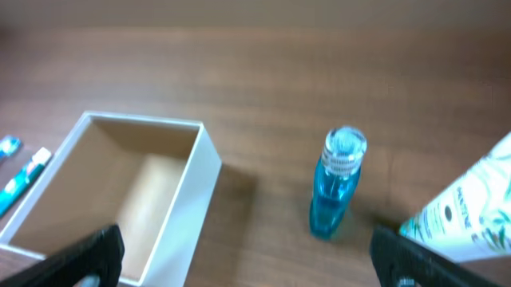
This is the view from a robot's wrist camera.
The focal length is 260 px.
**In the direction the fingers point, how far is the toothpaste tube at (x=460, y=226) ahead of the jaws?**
78 millimeters

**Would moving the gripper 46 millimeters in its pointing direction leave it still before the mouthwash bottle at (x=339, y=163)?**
Yes

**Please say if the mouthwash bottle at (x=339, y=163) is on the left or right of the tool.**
Right

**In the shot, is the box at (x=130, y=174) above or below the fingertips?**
Above

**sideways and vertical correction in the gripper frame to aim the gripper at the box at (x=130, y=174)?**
Left by 199 millimeters, then down by 148 millimeters

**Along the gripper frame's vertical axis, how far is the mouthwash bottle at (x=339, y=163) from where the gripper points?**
Down by 25 millimeters

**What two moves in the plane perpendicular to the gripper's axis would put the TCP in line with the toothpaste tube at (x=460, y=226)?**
Right by 154 millimeters, then down by 65 millimeters

